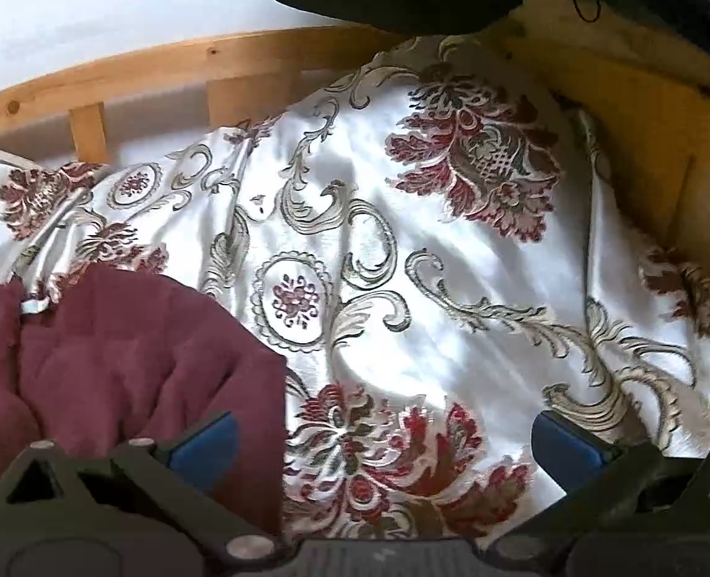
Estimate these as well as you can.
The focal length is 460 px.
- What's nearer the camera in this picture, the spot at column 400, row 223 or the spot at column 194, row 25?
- the spot at column 400, row 223
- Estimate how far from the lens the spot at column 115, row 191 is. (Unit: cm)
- ~46.1 cm
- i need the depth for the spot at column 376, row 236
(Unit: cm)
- ~32.4 cm
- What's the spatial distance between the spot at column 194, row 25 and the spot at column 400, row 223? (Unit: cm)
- ~42.6 cm
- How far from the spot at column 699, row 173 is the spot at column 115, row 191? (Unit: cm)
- ~56.4 cm
